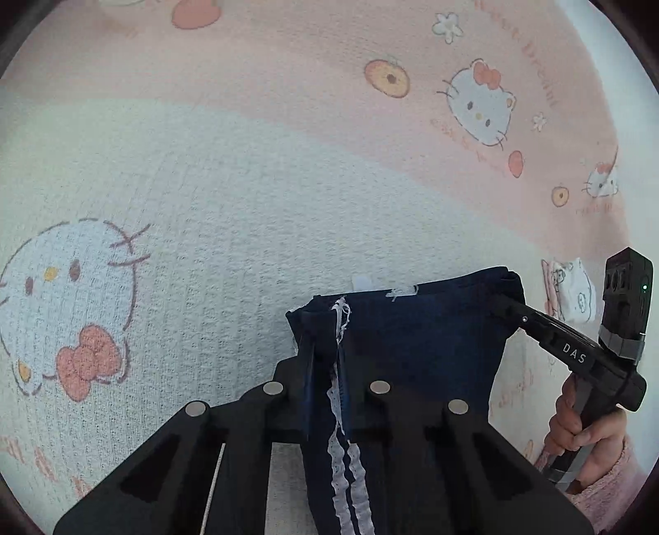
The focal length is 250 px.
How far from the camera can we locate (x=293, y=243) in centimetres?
12.7

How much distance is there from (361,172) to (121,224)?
14.9 centimetres

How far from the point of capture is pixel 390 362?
12.3cm

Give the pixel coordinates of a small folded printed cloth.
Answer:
(573,288)

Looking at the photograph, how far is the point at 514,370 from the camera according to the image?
0.592ft

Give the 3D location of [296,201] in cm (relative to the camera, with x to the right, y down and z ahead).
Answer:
(-1.5, -4.0, 13.5)

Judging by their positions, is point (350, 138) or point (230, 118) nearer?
point (230, 118)

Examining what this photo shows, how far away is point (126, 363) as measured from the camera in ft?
0.256

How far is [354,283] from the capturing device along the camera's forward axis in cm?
13.4

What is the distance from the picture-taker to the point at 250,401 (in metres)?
0.067

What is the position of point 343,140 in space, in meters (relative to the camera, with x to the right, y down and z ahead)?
(0.014, -0.095, 0.165)

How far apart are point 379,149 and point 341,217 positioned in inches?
3.15

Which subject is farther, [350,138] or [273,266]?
[350,138]

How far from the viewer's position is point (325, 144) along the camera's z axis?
15.7cm

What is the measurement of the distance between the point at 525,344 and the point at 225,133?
324 mm

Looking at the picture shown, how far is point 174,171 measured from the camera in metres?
0.110

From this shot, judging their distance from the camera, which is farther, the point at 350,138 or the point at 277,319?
the point at 350,138

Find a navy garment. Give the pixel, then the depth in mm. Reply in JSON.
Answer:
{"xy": [420, 342], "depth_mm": 133}

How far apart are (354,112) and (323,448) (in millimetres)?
231

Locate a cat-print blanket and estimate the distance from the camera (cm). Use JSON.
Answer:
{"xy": [247, 206], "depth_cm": 12.2}
